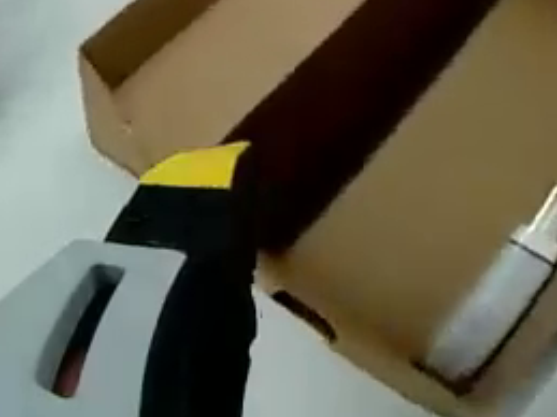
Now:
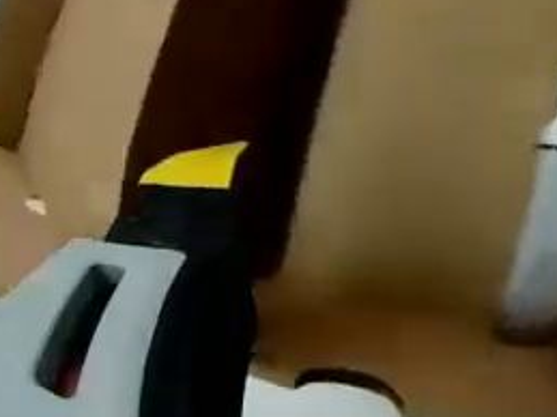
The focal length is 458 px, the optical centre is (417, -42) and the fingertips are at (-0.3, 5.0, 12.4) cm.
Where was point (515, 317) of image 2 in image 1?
[438, 349]
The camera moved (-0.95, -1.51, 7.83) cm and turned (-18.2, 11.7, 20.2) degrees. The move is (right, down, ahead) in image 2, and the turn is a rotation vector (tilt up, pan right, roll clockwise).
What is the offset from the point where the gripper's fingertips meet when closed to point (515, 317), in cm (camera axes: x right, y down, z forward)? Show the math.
Match in image 1: (438, 349)
Lens distortion: too large to triangulate
Depth by eye ≈ 13.0 cm
Right of the camera ≈ 3.7 cm
Down from the camera ≈ 13.5 cm
Offset = (right, down, depth) - fingertips = (3.7, 13.5, 13.0) - (-0.3, 5.0, 12.4) = (4.0, 8.5, 0.6) cm
If I closed now, would that point be between the fingertips? no
